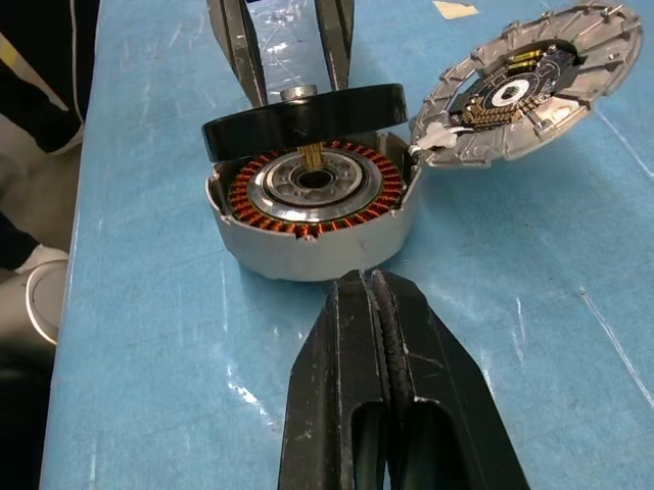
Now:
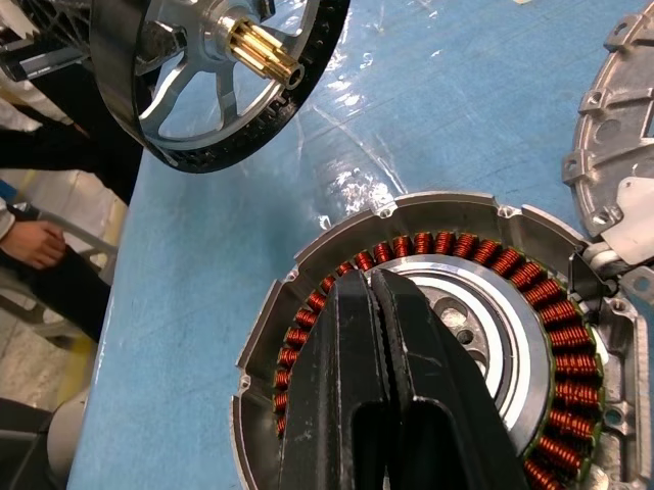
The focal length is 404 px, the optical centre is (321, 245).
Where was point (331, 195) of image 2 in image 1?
hidden
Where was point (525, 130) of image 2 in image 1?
hidden
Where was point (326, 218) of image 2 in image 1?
hidden
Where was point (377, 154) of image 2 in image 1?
hidden
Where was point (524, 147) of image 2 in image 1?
hidden
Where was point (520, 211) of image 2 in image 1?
[384, 138]
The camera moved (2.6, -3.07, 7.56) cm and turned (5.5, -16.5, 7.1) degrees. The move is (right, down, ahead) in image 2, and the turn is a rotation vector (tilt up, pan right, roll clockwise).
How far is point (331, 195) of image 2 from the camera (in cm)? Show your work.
Same point in image 1: hidden, so can't triangulate
Depth by eye ≈ 17.6 cm
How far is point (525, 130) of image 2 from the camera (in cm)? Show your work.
Same point in image 1: hidden, so can't triangulate
Depth by eye ≈ 15.0 cm
